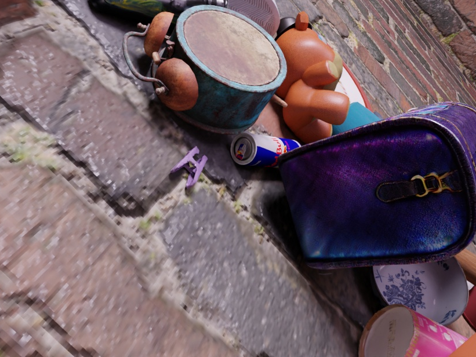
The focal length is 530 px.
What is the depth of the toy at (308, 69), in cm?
67.4
